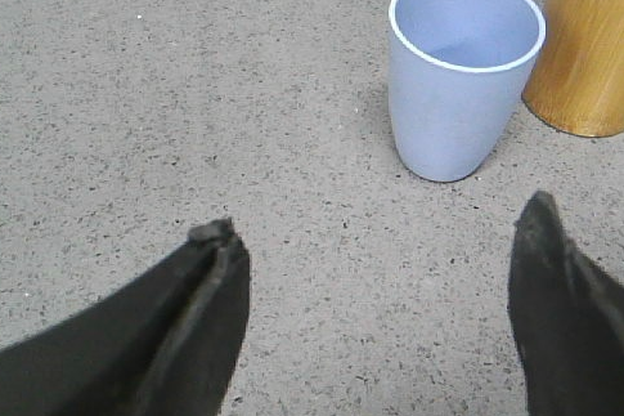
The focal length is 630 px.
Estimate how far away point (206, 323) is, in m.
0.091
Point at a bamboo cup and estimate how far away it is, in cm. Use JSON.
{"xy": [618, 26], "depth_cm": 34.6}
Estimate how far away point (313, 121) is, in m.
0.403
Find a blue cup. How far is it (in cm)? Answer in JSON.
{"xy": [457, 92], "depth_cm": 30.0}
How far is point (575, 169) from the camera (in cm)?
39.3
